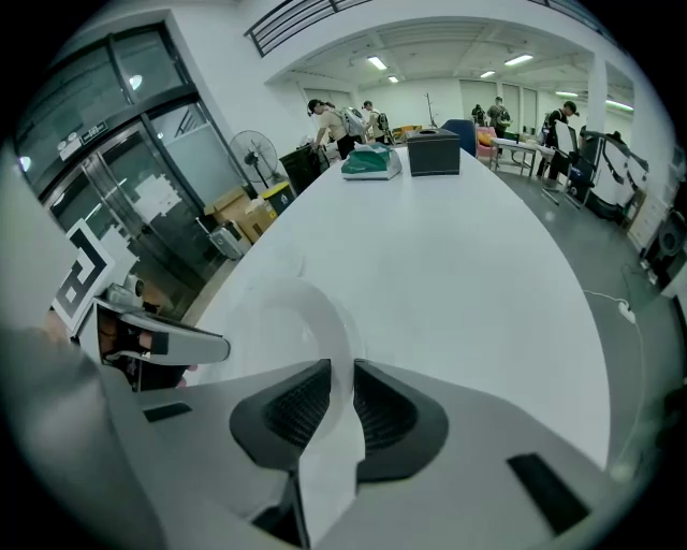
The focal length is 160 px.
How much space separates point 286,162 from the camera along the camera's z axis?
214.6 centimetres

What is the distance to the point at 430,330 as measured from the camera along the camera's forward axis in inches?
5.19

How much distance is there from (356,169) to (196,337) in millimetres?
490

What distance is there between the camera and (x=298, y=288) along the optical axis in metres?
0.138

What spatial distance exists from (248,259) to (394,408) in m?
0.377

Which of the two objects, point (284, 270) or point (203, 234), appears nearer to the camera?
point (284, 270)

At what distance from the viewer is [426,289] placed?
0.520 ft

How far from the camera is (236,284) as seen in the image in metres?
0.284

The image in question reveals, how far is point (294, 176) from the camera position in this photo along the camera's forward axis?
2.314 m

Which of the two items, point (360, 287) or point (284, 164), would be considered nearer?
point (360, 287)

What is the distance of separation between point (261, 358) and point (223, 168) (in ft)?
10.146

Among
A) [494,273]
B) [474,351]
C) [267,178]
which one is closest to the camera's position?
[474,351]

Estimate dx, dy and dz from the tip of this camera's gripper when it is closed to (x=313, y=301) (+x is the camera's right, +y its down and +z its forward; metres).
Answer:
(-0.017, -0.036, 0.025)

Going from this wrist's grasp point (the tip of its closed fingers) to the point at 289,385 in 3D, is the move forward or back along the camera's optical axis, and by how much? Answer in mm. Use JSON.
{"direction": "back", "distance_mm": 38}

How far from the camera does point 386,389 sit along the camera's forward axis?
0.068 metres

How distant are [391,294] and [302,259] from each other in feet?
0.513

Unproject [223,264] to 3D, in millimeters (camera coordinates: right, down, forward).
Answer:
(-1786, -236, 2100)

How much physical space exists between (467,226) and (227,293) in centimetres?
42.9

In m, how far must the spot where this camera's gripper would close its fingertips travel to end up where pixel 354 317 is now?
0.063

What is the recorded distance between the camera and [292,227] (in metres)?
0.358

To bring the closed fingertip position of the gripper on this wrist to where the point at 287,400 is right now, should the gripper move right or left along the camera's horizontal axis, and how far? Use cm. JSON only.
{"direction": "left", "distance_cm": 1.8}

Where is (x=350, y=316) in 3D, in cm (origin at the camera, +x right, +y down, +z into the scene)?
(0.8, 3.8, 16.7)

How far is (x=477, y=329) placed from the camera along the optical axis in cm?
11.7

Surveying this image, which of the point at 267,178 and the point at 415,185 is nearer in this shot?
the point at 415,185

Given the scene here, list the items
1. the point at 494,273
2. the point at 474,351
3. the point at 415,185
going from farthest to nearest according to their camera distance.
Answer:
1. the point at 415,185
2. the point at 494,273
3. the point at 474,351

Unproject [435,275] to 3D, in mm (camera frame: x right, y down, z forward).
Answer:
(102, -6, 165)

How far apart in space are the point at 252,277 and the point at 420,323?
0.276 metres
